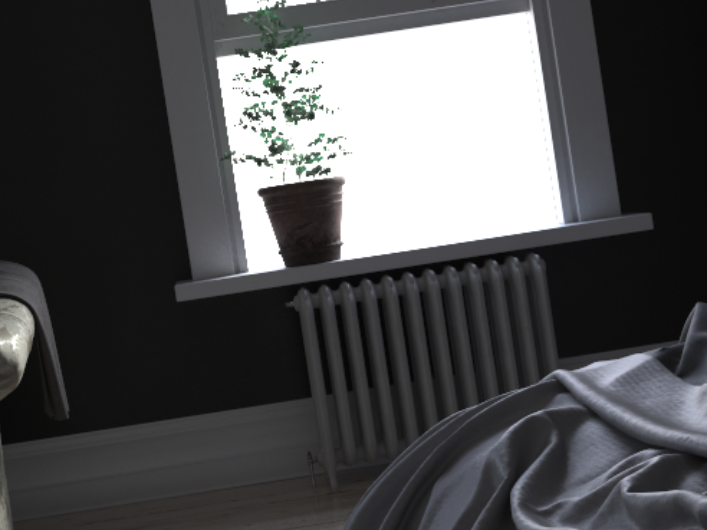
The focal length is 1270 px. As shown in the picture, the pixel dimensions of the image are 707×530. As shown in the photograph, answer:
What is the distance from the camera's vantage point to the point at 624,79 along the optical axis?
222 inches

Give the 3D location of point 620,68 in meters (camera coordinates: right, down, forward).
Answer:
(1.16, -0.86, 5.64)

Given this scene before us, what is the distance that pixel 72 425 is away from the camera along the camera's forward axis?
544 centimetres

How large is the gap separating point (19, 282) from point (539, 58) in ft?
8.16

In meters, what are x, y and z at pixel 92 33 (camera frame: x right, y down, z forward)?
(-1.12, -0.99, 5.37)

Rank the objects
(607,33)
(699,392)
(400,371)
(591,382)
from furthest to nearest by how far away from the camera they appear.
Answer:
(607,33)
(400,371)
(591,382)
(699,392)

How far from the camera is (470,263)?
17.4 feet

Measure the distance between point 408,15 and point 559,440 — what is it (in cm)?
330

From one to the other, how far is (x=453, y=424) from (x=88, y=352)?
2806mm

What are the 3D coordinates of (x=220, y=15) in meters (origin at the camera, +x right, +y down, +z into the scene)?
(-0.56, -1.06, 5.32)

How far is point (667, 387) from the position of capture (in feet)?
8.76

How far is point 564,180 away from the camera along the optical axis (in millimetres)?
5518

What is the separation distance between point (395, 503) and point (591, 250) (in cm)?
306

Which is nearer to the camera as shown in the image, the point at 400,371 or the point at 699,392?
the point at 699,392

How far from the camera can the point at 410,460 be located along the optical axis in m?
2.97

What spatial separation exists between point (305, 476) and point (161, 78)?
1.82 metres

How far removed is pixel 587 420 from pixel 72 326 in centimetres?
326

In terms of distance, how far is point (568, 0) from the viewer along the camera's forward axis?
17.9 feet

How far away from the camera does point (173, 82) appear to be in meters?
5.28

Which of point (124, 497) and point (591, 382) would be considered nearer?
point (591, 382)

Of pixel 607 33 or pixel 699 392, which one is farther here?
pixel 607 33

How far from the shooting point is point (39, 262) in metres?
5.39

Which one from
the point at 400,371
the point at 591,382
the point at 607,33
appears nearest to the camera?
the point at 591,382
